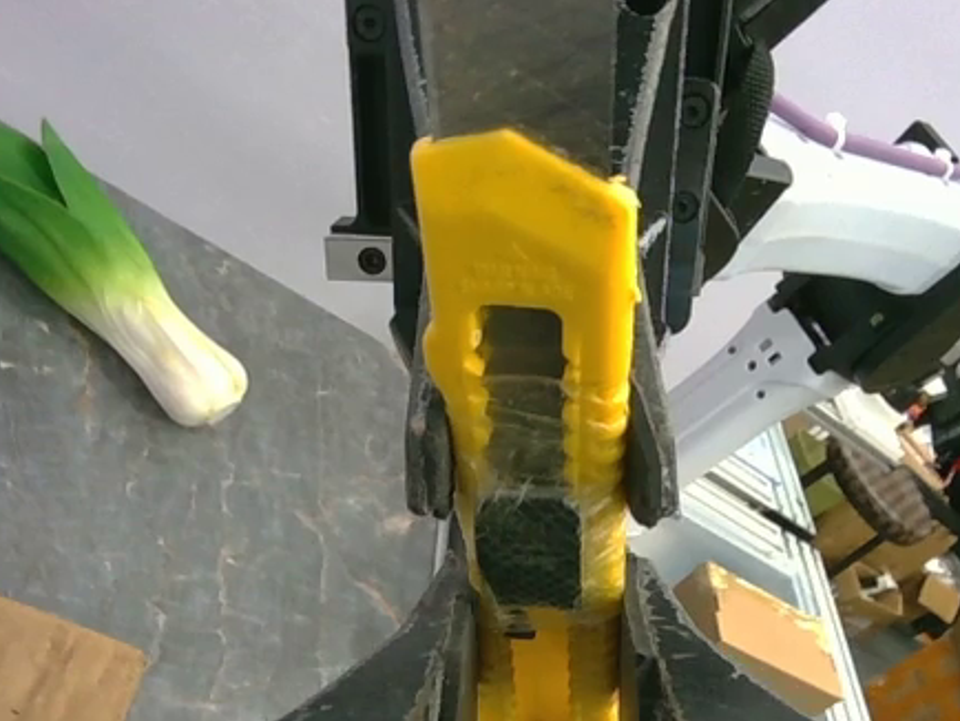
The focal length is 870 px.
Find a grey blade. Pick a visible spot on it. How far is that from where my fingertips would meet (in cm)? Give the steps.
Where the fingertips would meet: at (550, 571), depth ≈ 14.9 cm
Grey blade: at (514, 25), depth ≈ 7.9 cm
Forward = object depth - fingertip depth = 7.9 - 14.9 = -7.0 cm
Right of the fingertips ≈ -0.2 cm
Down from the fingertips ≈ -5.9 cm
Total distance = sqrt(forward^2 + right^2 + down^2) = sqrt((-7.0)^2 + (-0.2)^2 + (-5.9)^2) = 9.2 cm
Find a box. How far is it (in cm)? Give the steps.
Location: (764, 633)
Opposite edges: (688, 575), (842, 690)
Size in pixels = sqrt((842 - 688)^2 + (690 - 575)^2) = 192 px
True size ≈ 19.5 cm
Depth = focal length * true size / size in pixels = 870 * 19.5 / 192 = 88.4 cm
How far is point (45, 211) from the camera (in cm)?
55.0
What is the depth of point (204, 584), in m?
0.55
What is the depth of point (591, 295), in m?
0.09
